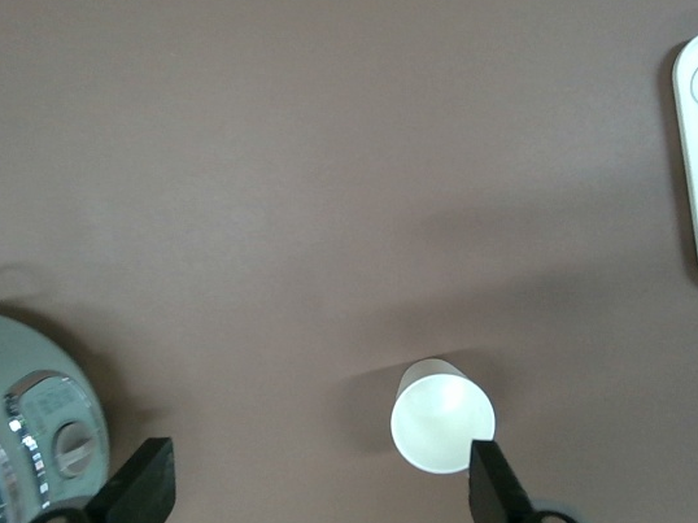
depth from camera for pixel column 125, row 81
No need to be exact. roughly 17 inches
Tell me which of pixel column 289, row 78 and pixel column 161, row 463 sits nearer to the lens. pixel column 161, row 463
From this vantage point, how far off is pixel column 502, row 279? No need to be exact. roughly 17 inches
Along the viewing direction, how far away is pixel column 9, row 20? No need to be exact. roughly 17 inches
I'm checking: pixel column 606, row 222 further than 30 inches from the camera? no
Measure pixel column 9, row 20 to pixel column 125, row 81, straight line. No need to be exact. roughly 4 inches
